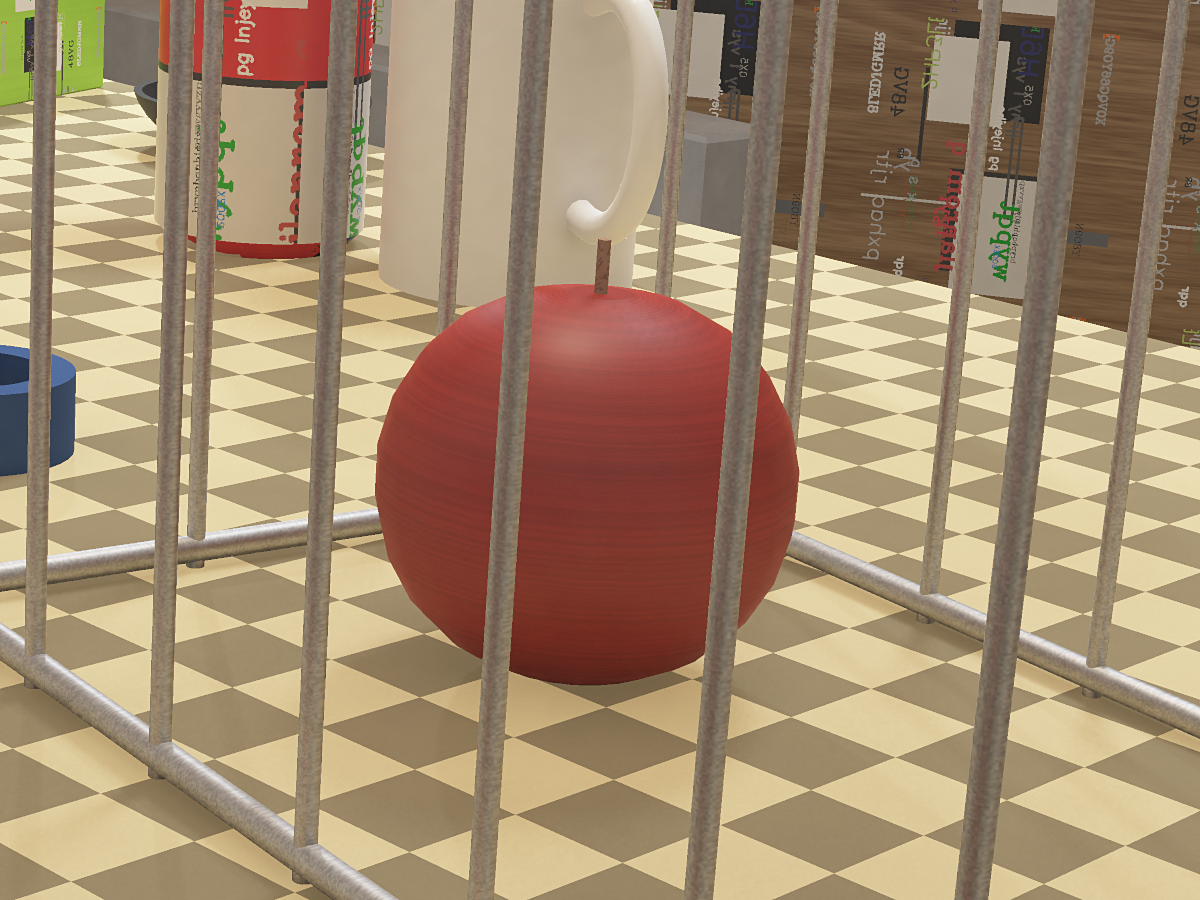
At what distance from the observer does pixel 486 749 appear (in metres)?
0.396

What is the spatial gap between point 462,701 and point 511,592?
136 mm

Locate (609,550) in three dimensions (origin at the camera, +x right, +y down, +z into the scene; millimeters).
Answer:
(2, 18, 498)

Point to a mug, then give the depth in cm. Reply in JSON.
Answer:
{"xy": [572, 142], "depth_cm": 81.9}

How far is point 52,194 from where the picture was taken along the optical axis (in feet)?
1.607

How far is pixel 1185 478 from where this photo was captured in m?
0.705

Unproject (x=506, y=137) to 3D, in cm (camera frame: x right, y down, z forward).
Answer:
(-2.7, -9.0, 81.4)

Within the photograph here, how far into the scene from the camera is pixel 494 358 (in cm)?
50.8

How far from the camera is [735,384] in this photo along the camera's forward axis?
13.49 inches

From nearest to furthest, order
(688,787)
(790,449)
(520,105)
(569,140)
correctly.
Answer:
(520,105)
(688,787)
(790,449)
(569,140)

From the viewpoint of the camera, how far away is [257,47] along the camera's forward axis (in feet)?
2.776

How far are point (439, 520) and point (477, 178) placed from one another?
1.068ft

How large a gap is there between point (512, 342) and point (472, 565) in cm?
12.9

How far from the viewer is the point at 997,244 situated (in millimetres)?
3146

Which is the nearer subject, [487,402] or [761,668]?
[487,402]

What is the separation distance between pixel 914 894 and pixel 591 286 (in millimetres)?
137

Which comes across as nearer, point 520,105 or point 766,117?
point 766,117

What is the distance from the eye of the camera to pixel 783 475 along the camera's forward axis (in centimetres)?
51.9
